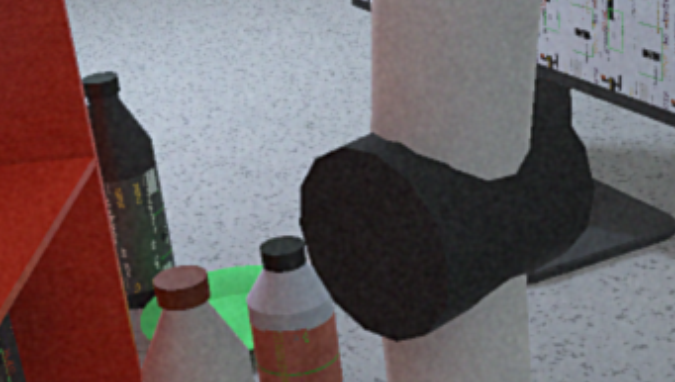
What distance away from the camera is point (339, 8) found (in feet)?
6.211

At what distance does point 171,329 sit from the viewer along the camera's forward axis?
675mm

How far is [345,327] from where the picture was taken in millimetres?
971

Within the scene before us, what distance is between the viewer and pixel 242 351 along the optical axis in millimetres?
692
